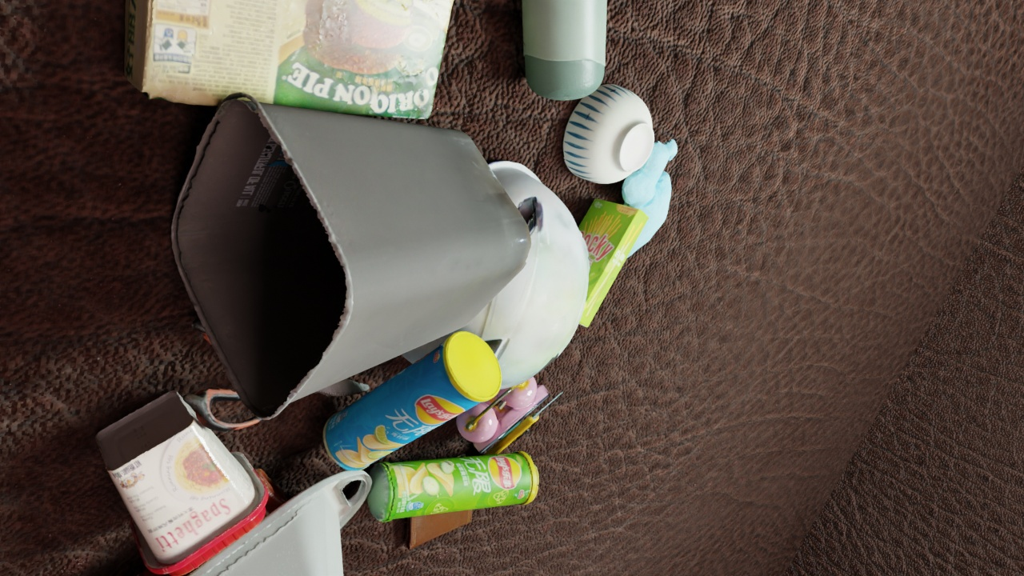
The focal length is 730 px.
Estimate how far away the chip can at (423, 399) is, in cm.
75.1
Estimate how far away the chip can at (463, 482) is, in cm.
93.9
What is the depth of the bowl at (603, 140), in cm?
86.4
